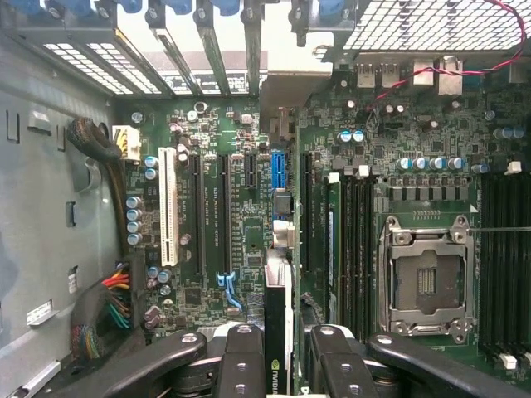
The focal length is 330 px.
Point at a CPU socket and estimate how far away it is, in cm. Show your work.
Pixel: (425, 263)
Opposite edges: (426, 228), (426, 334)
Size in pixels = 334 - 228 = 106 px
Actual size ≈ 8.4 cm
Depth = focal length × actual size / size in pixels = 330 × 8.4 / 106 = 26.2 cm
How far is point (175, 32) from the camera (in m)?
0.14
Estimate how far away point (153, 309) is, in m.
0.25
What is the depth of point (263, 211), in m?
0.25
